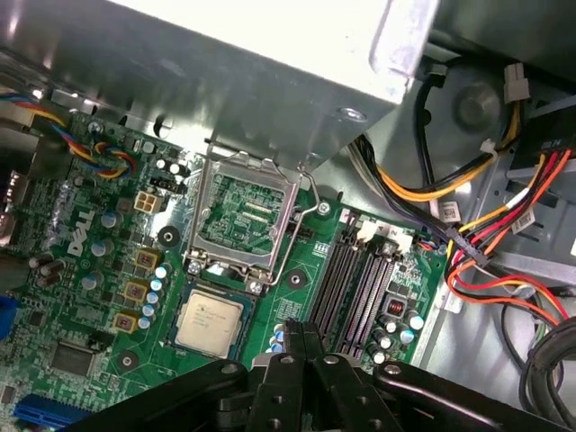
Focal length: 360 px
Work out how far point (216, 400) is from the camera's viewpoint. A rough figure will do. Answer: Approx. 9 centimetres
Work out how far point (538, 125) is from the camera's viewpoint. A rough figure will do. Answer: Approx. 20 centimetres
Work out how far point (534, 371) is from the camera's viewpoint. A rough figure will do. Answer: Approx. 18 centimetres
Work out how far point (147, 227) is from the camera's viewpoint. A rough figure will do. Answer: Approx. 20 centimetres
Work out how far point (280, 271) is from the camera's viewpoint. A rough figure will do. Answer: Approx. 20 centimetres
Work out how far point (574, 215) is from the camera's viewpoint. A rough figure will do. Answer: Approx. 22 centimetres
